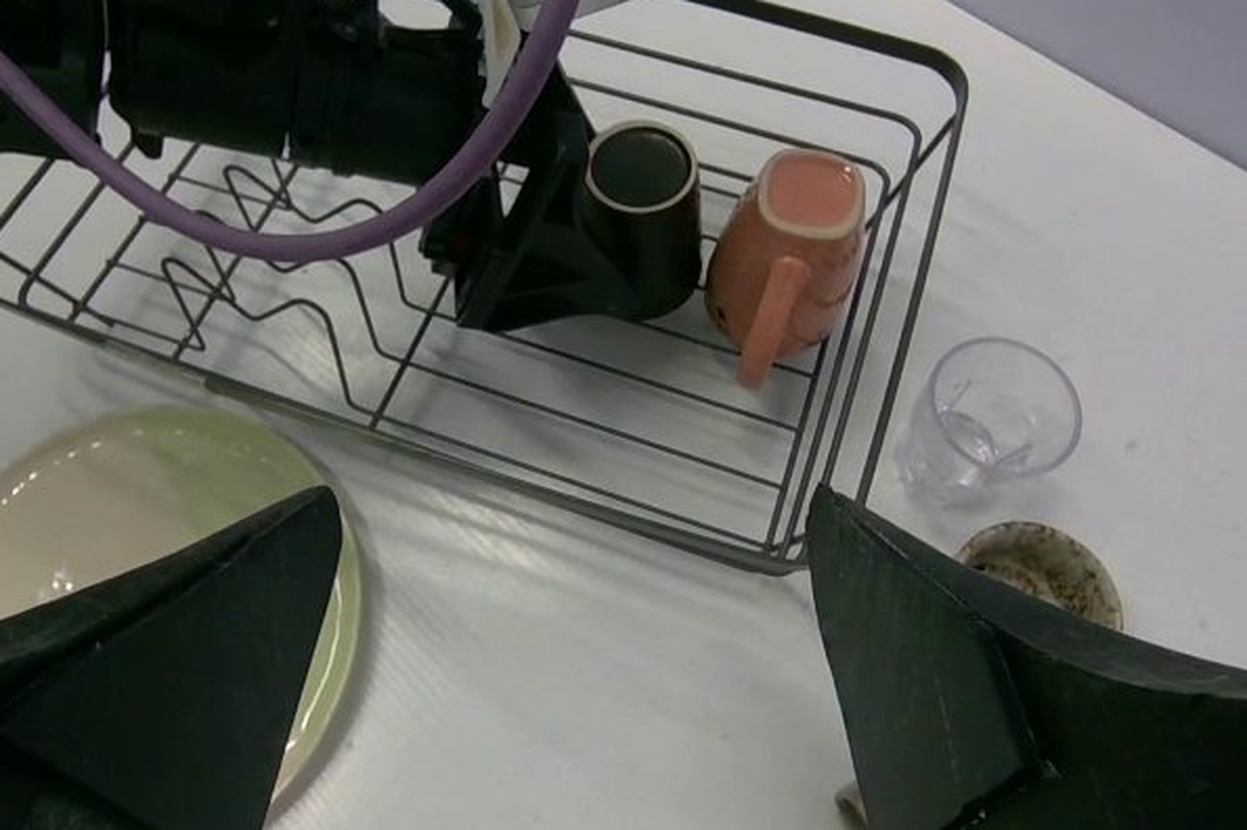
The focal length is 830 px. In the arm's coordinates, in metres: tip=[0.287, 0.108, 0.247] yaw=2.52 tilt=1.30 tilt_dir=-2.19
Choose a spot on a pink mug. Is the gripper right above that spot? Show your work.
Pink mug: pixel (784, 269)
Spot straight below the gripper: (594, 672)
Gap right in the image ≈ 0.078 m
Gap up in the image ≈ 0.147 m
Image right, in the arm's axes = (cos(yaw), sin(yaw)) = (cos(2.52), sin(2.52)) = (-0.813, 0.582)
Image up, in the arm's axes = (-sin(yaw), cos(yaw)) = (-0.582, -0.813)
Move = gap right * image right + gap up * image up = 0.078 * (-0.813, 0.582) + 0.147 * (-0.582, -0.813) = (-0.149, -0.074) m
Goal = tip + move = (0.287, 0.108) + (-0.149, -0.074) = (0.138, 0.034) m
Distance to move = sqrt((-0.149)^2 + (-0.074)^2) = 0.166 m
Lined up (within 0.02 m)? 0.166 >= 0.02, so no
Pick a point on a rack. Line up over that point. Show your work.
Rack: pixel (627, 426)
Spot straight below the gripper: (594, 672)
Gap right in the image ≈ 0.015 m
Gap up in the image ≈ 0.118 m
Image right, in the arm's axes = (cos(yaw), sin(yaw)) = (cos(2.52), sin(2.52)) = (-0.813, 0.582)
Image up, in the arm's axes = (-sin(yaw), cos(yaw)) = (-0.582, -0.813)
Move = gap right * image right + gap up * image up = 0.015 * (-0.813, 0.582) + 0.118 * (-0.582, -0.813) = (-0.081, -0.087) m
Goal = tip + move = (0.287, 0.108) + (-0.081, -0.087) = (0.206, 0.021) m
Distance to move = sqrt((-0.081)^2 + (-0.087)^2) = 0.119 m
Lined up already (within 0.02 m)? 0.119 >= 0.02, so no
